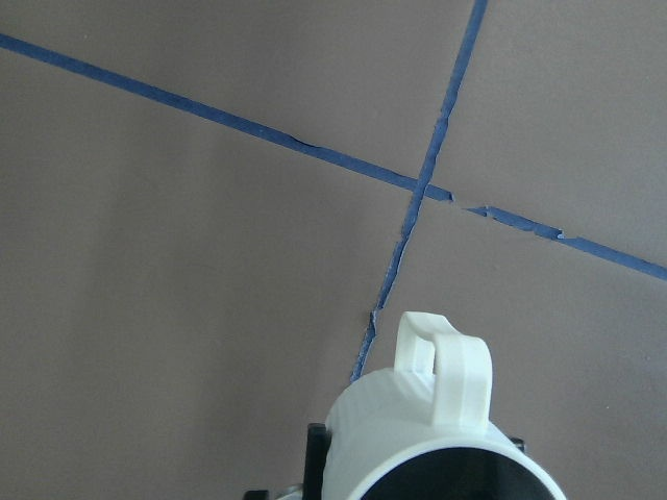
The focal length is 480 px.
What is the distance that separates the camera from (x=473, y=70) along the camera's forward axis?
38.9 centimetres

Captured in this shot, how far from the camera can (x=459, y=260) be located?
0.395 metres

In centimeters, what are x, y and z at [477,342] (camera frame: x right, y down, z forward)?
(5.4, 3.3, 18.0)

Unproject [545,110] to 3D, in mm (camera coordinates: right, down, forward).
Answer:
(172, -116, 395)

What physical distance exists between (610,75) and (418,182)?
18.3cm

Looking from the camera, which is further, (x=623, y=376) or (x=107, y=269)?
(x=623, y=376)

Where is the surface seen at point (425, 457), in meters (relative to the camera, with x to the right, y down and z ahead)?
(0.038, 0.085, 0.200)

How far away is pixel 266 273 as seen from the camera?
384mm

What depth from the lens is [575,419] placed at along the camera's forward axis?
0.410 m

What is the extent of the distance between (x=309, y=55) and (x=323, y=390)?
266 millimetres

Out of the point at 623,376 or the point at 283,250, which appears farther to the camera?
the point at 623,376

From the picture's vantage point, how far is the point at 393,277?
15.44 inches

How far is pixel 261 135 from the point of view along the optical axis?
379 mm

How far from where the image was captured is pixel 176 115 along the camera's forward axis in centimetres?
37.3

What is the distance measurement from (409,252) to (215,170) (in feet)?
0.547

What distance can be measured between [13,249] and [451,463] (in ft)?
1.147

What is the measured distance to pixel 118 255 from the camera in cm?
37.5

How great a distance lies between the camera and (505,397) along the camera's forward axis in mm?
404

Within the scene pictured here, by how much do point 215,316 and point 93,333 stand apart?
9.4 cm

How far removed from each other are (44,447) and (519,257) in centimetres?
40.8
